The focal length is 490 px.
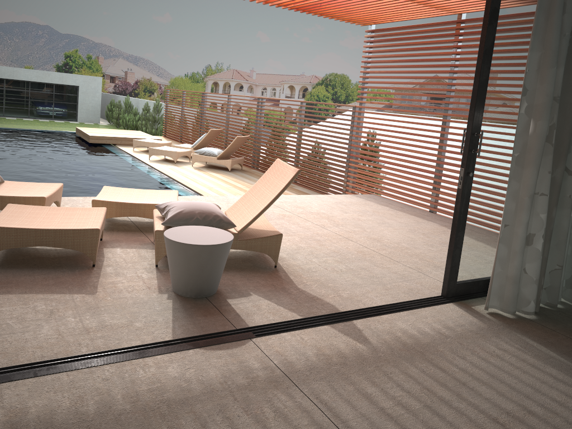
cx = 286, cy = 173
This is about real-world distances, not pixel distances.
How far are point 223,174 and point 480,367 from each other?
8.38 metres

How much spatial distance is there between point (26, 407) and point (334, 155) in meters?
7.53

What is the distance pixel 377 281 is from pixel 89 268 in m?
2.23

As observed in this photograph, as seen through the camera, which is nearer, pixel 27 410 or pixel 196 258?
pixel 27 410

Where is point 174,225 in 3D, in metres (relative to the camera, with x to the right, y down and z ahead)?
(-0.86, 0.40, 3.80)

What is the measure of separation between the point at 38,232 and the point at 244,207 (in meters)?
1.63

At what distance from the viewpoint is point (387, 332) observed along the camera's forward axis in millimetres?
3029

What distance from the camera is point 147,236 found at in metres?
4.57

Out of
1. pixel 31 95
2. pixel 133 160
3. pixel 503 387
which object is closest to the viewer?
pixel 503 387

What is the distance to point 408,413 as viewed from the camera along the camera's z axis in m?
2.23

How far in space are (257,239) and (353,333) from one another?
4.16 feet

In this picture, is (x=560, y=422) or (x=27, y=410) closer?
(x=27, y=410)

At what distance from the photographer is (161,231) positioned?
12.3 ft

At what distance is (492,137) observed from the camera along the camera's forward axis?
3.70m

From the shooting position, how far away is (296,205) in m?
6.69

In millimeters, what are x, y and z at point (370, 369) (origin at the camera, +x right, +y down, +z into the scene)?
(441, 1024, 2574)

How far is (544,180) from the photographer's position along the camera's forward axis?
3419 millimetres

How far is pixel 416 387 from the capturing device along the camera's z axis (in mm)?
2443

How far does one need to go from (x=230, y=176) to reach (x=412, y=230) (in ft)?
17.7

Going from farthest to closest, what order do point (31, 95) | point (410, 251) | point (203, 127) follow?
point (31, 95) → point (203, 127) → point (410, 251)

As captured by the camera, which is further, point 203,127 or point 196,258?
point 203,127

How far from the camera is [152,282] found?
3.48 meters

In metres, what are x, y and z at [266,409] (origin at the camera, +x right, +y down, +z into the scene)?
(-0.08, 1.03, 2.15)
